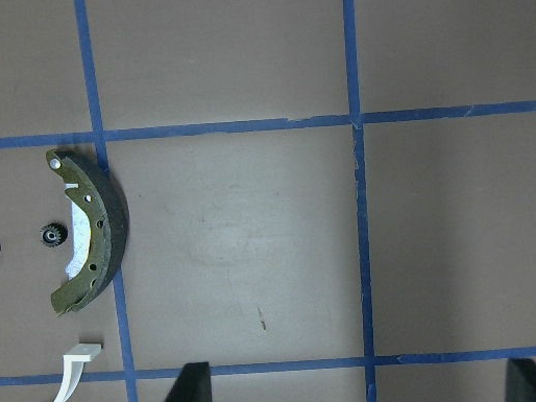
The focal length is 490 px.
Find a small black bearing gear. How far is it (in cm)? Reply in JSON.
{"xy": [54, 234], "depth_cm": 46.7}
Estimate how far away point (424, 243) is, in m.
0.47
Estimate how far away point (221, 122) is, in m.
0.45
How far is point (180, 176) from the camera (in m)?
0.46
